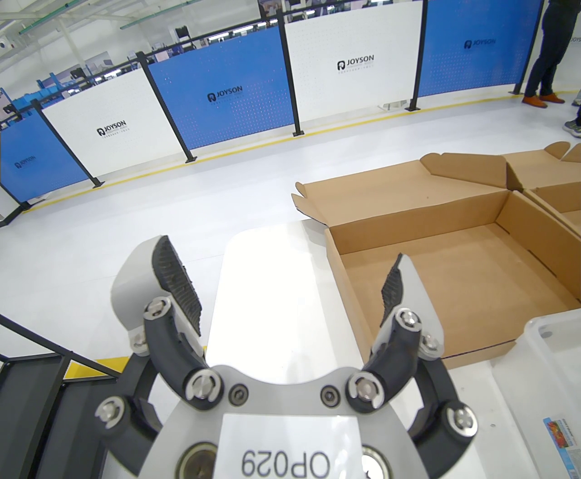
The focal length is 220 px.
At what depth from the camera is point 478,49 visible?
1.96 meters

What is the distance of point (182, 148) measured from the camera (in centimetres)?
235.8

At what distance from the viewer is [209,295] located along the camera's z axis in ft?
3.93

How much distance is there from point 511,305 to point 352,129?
2.45 metres

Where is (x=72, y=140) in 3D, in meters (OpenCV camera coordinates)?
(-2.107, -1.038, 2.030)

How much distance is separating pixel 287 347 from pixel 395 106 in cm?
311.2

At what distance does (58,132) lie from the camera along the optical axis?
195.0 cm

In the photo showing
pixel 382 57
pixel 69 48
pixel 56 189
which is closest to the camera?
pixel 382 57

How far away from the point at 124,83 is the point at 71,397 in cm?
239.2

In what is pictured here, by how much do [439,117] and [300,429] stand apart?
2990mm

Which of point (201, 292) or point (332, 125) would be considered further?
point (332, 125)

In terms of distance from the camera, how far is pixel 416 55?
6.618ft

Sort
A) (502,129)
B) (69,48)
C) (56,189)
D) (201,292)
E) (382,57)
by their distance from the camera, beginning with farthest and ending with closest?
(69,48)
(56,189)
(382,57)
(502,129)
(201,292)

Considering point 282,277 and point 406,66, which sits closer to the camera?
point 282,277

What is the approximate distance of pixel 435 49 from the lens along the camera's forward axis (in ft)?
6.48

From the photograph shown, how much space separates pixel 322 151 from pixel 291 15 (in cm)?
121.6

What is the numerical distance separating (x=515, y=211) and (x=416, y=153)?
5.809 ft

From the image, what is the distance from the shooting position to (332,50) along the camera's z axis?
1971 millimetres

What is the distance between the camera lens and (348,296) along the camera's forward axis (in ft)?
0.82

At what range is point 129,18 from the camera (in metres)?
2.77

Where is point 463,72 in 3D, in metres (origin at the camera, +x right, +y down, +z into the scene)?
(1.948, -1.844, 2.131)

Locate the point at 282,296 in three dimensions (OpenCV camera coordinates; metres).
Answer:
(0.000, 0.082, 0.336)

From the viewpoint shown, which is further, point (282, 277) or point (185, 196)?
point (185, 196)
